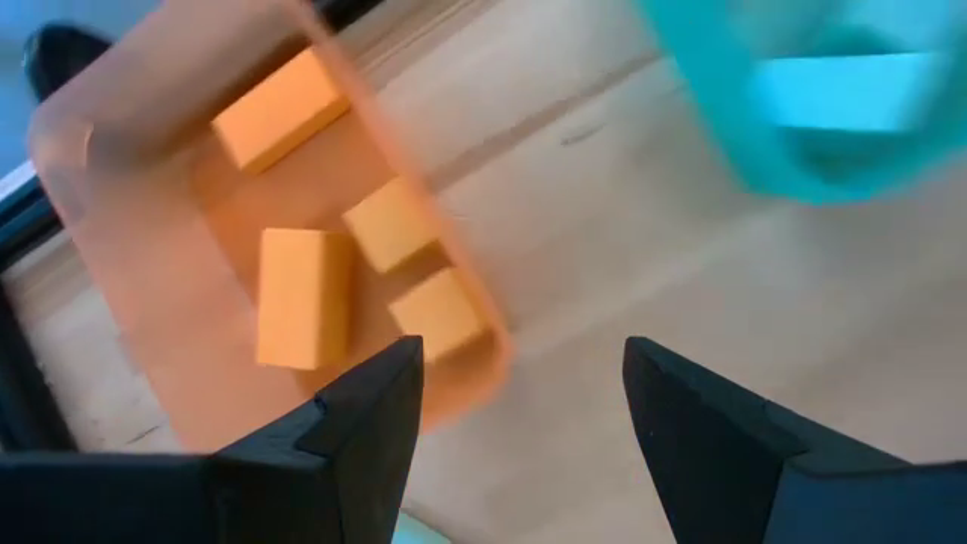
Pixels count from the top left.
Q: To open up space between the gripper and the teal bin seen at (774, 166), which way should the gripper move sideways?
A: left
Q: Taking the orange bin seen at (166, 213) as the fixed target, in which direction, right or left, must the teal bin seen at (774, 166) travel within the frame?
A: left
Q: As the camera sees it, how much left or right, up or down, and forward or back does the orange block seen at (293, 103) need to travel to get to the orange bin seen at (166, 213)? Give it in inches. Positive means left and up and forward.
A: [3, -2, 1]
